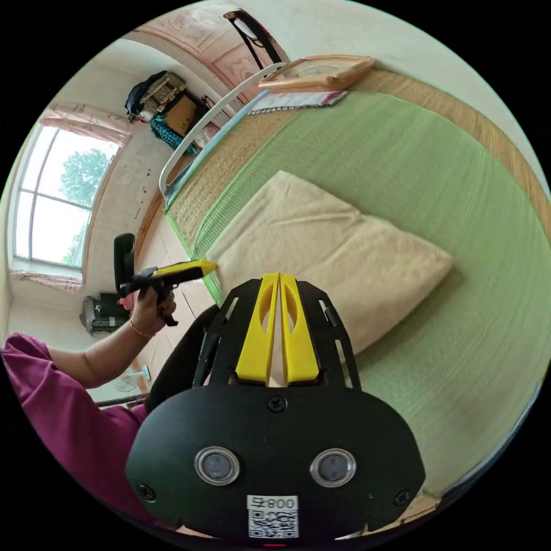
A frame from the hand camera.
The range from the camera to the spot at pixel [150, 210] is 239 cm.
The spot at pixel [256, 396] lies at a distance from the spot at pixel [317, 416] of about 2 cm.
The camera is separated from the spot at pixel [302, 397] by 5 cm.
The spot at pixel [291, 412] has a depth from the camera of 4 cm.
